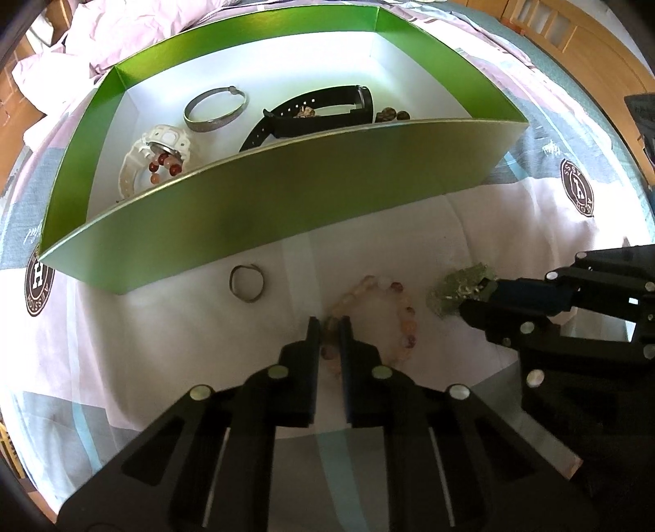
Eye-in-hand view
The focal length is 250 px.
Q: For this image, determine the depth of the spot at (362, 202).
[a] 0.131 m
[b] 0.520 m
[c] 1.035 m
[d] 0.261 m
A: a
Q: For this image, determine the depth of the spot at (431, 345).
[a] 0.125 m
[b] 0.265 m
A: a
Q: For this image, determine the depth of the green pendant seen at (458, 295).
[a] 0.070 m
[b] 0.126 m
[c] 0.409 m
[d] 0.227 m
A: b
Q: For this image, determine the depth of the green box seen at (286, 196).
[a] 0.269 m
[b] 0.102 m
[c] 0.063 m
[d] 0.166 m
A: b
